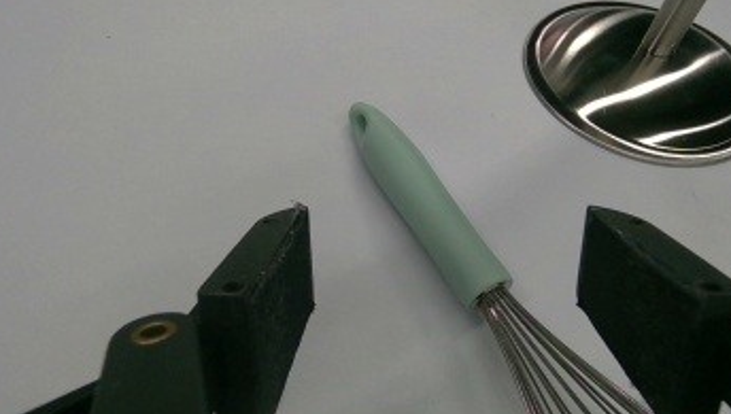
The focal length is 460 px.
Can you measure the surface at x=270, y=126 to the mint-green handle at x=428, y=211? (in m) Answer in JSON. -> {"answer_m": 0.108}
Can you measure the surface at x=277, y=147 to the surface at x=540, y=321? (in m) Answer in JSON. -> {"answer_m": 0.156}
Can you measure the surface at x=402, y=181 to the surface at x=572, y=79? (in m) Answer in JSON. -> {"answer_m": 0.139}
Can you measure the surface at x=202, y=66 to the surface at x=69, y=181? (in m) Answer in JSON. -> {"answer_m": 0.099}
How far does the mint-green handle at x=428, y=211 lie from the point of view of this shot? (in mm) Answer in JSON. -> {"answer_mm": 199}
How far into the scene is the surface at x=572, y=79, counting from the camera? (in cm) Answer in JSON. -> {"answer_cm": 27.0}
